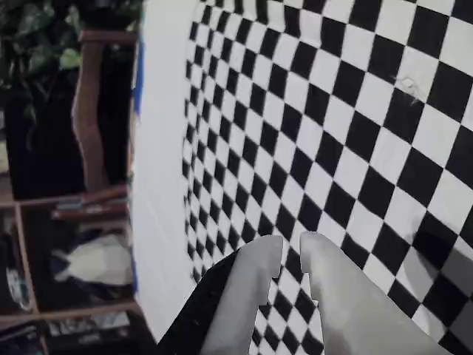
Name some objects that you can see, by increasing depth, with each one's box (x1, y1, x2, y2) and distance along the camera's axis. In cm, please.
1. black and white checkered cloth: [183, 0, 473, 354], 20.0 cm
2. green leafy plant: [0, 0, 142, 122], 80.9 cm
3. wooden shelf: [0, 300, 140, 324], 128.1 cm

